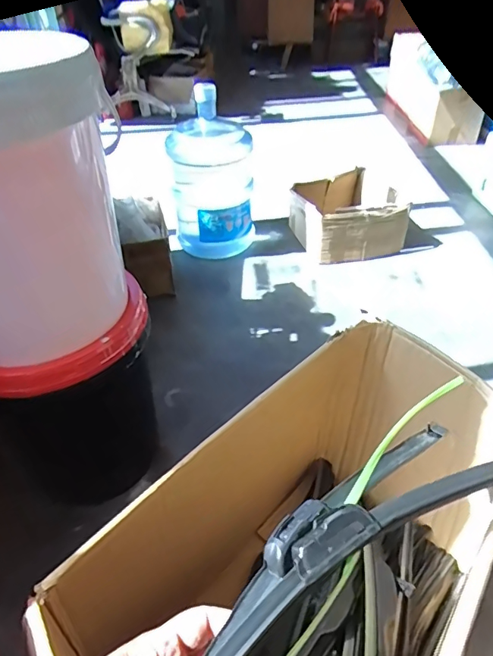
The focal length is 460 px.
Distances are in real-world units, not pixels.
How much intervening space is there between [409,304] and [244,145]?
0.67 meters

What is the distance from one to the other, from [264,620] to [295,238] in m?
1.36

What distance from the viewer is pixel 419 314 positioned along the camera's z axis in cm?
128.3

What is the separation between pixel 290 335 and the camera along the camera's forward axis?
1.16 meters

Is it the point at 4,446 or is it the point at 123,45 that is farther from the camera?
the point at 123,45

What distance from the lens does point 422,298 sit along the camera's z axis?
130.7 centimetres

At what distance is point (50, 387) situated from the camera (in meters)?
0.63

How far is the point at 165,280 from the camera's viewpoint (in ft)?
4.15

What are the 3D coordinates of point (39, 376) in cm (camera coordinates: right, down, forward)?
(-27.4, 6.5, 61.4)

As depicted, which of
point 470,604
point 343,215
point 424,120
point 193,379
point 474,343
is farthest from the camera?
point 424,120

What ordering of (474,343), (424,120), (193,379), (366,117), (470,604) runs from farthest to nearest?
1. (366,117)
2. (424,120)
3. (474,343)
4. (193,379)
5. (470,604)

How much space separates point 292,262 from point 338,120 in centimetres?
150.8

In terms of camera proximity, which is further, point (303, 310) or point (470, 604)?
point (303, 310)

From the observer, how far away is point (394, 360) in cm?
68.7

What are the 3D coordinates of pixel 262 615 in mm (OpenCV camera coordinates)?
(9, 175, 282)

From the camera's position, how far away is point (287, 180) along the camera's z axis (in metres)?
1.53

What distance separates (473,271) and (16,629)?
4.514 feet

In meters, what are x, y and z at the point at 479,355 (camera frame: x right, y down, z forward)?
(0.585, 0.069, 1.161)

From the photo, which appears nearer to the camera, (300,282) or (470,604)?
(470,604)

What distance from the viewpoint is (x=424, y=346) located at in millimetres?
641

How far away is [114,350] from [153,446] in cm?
31.2

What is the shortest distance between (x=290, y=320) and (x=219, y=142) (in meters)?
0.57

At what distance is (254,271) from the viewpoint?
55.04 inches
